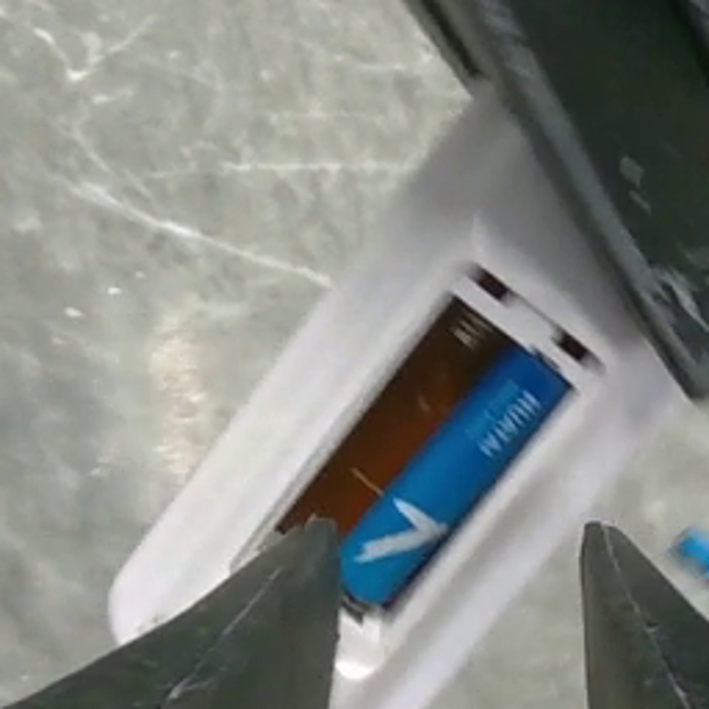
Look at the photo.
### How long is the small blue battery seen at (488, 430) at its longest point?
43 mm.

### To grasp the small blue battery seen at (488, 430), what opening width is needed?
10 mm wide.

